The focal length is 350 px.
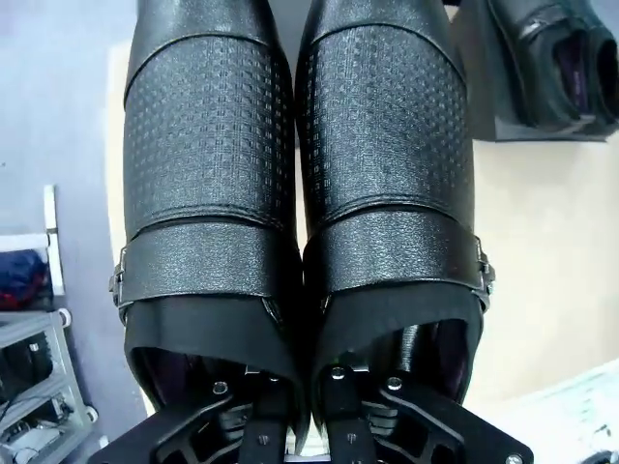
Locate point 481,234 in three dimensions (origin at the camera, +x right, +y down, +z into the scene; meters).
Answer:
(0.230, -0.004, 0.431)

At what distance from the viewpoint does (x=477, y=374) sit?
437mm

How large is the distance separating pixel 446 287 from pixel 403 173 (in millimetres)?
39

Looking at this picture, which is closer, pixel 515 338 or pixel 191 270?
pixel 191 270

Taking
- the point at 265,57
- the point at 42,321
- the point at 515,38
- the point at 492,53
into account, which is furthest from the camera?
the point at 42,321

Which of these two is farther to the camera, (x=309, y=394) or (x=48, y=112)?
(x=48, y=112)

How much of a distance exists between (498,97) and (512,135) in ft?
0.163

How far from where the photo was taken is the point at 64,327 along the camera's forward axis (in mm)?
1300

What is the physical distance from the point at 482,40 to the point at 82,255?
1602 millimetres

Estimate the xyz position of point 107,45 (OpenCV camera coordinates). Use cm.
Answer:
(-95.1, -90.6, 129.0)

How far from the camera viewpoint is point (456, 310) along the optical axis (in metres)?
0.101

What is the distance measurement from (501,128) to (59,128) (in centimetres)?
174.5

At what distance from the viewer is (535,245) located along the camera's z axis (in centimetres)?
43.0

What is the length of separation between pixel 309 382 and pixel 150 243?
68mm

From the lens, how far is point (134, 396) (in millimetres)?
1365

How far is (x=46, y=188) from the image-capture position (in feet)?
4.280

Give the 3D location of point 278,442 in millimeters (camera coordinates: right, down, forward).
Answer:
(-8, 54, 82)

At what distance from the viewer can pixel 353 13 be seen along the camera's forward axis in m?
0.116

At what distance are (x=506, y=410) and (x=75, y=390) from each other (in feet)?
5.328

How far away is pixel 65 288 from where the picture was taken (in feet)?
4.391

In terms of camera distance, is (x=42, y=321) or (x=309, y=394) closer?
(x=309, y=394)

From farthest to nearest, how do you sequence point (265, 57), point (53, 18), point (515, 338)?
point (53, 18), point (515, 338), point (265, 57)

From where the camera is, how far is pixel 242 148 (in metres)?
0.113
